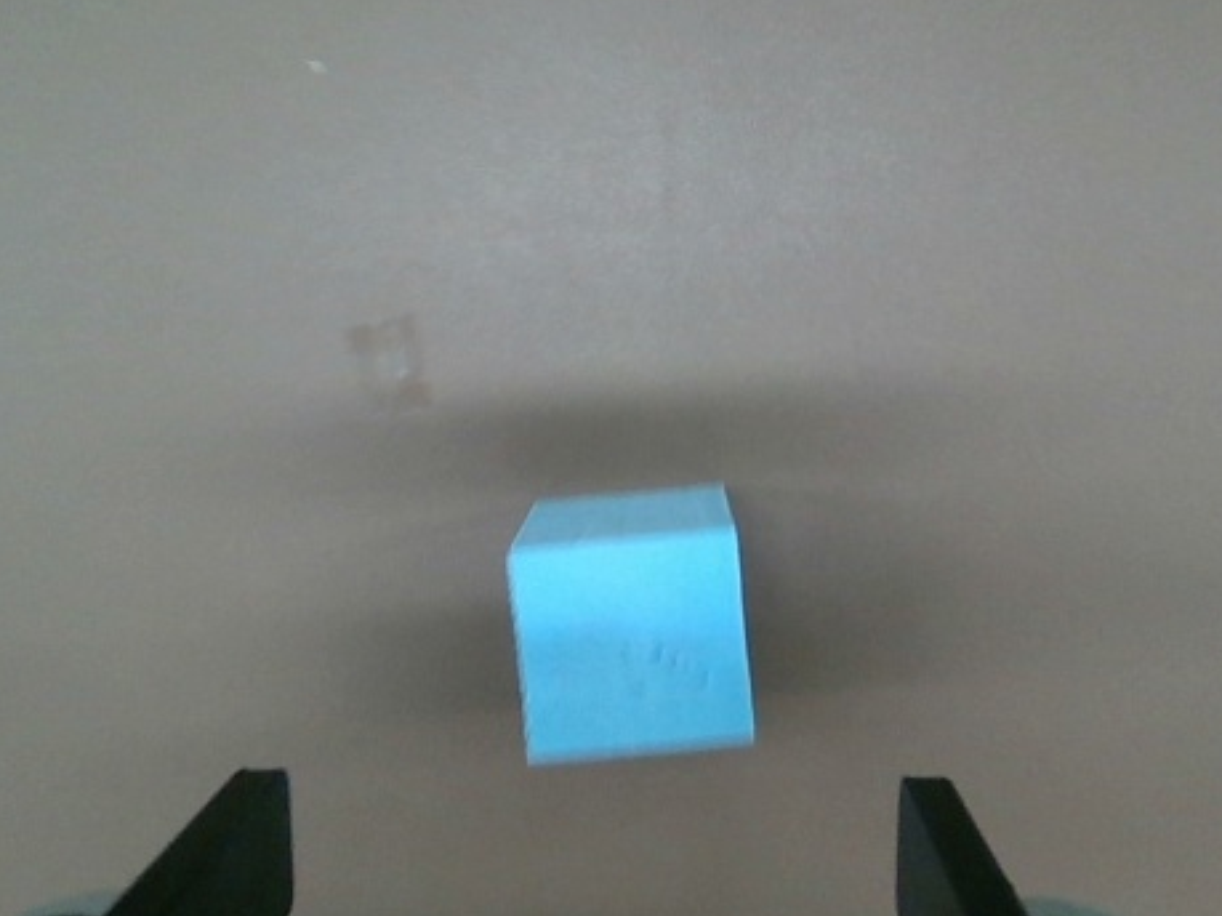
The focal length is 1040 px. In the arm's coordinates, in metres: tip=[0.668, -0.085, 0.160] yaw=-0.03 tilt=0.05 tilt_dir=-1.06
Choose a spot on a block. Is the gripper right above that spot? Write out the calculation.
Block: pixel (632, 624)
Spot straight below the gripper: (615, 576)
Gap right in the image: about 0.004 m
Gap up in the image: about -0.013 m
Image right, in the arm's axes = (cos(yaw), sin(yaw)) = (cos(-0.03), sin(-0.03)) = (1.000, -0.030)
Image up, in the arm's axes = (-sin(yaw), cos(yaw)) = (0.030, 1.000)
Move = gap right * image right + gap up * image up = 0.004 * (1.000, -0.030) + (-0.013) * (0.030, 1.000) = (0.004, -0.013) m
Goal = tip + move = (0.668, -0.085) + (0.004, -0.013) = (0.672, -0.098) m
Length of the move = sqrt(0.004^2 + (-0.013)^2) = 0.014 m
Lined up (within 0.02 m)? 0.014 < 0.02, so yes
